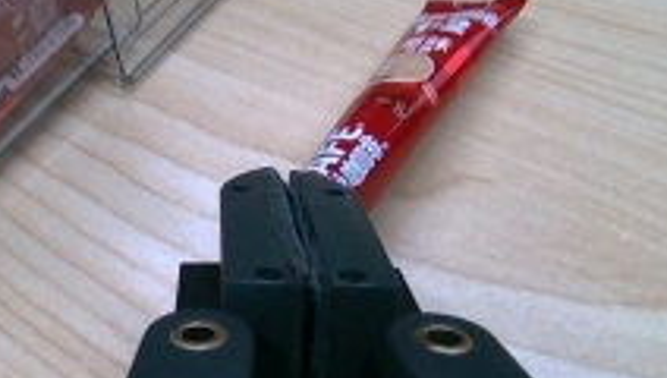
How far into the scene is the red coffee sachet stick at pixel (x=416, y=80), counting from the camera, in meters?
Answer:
0.15 m
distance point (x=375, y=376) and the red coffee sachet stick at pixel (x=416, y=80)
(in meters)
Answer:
0.08 m
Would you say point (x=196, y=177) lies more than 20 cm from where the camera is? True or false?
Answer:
False
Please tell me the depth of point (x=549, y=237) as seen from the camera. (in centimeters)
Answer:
15 cm
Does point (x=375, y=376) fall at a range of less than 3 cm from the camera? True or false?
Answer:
False
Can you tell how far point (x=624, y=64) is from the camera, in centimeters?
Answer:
18 cm
